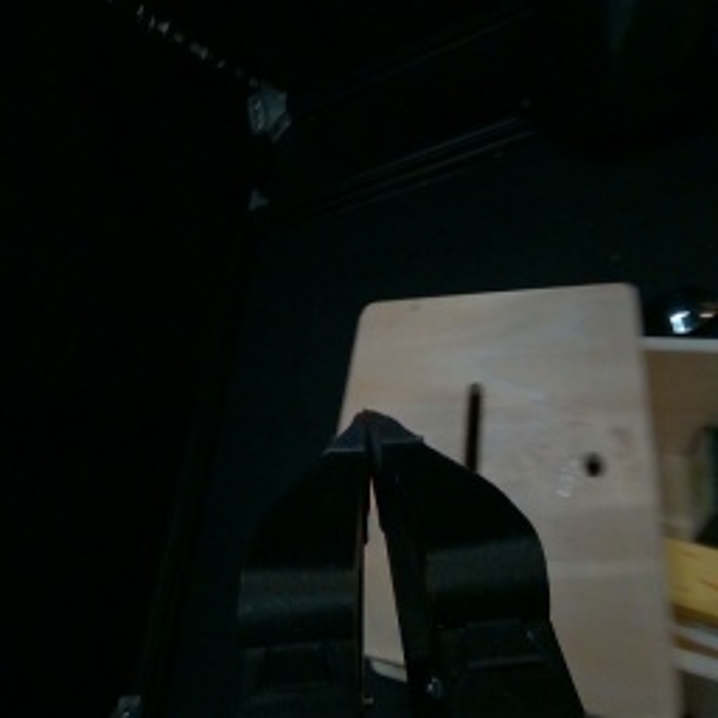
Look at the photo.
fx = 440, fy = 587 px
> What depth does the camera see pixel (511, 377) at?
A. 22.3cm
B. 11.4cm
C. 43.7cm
A
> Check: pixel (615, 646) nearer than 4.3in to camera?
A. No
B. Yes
A
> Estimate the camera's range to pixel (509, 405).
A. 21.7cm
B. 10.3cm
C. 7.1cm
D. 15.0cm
A
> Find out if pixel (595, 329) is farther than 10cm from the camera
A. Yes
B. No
A
